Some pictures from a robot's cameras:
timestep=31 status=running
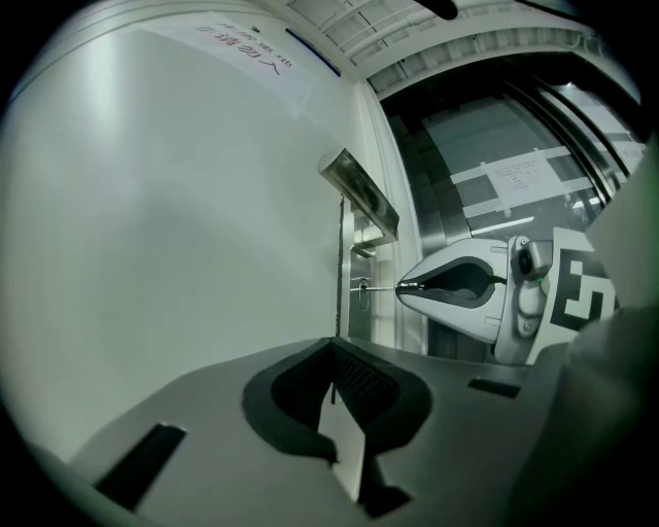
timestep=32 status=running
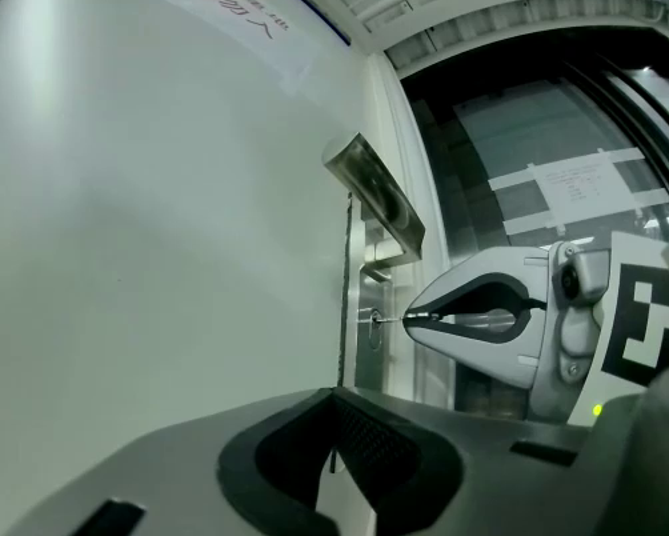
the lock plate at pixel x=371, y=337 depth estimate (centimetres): 17
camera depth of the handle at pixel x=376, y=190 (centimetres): 12
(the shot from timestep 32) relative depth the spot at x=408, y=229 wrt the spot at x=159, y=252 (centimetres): 7
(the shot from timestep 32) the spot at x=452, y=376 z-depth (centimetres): 23
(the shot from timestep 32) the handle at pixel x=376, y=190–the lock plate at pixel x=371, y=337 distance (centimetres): 12
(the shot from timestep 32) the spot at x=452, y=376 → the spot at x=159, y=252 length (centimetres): 33
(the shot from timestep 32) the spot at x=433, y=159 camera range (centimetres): 62
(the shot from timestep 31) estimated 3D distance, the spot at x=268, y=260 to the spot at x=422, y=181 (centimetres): 65
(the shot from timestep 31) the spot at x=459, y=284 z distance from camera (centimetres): 14
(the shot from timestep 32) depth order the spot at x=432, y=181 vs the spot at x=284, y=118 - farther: spot at x=432, y=181
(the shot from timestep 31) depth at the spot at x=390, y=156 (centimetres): 34
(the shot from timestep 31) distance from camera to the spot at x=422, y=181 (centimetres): 51
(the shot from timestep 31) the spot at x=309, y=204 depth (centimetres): 16
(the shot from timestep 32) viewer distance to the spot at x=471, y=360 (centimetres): 11
